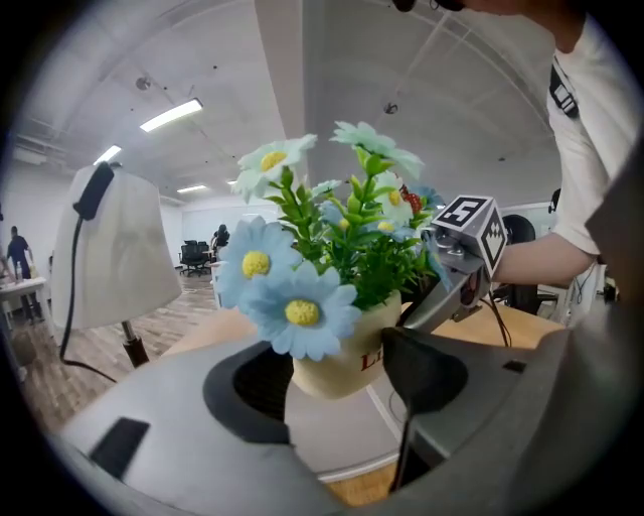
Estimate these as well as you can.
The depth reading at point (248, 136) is 281 cm.
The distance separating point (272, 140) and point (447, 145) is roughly 433 cm.
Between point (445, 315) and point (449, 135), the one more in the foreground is point (445, 315).
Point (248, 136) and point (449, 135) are 462 cm apart.
